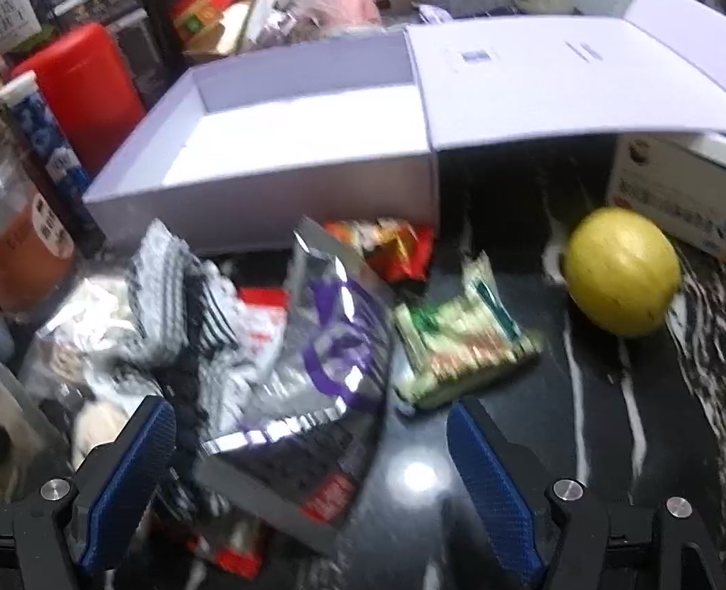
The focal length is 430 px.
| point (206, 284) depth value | 17.6 cm |
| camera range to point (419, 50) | 28.9 cm |
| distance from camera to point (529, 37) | 27.1 cm |
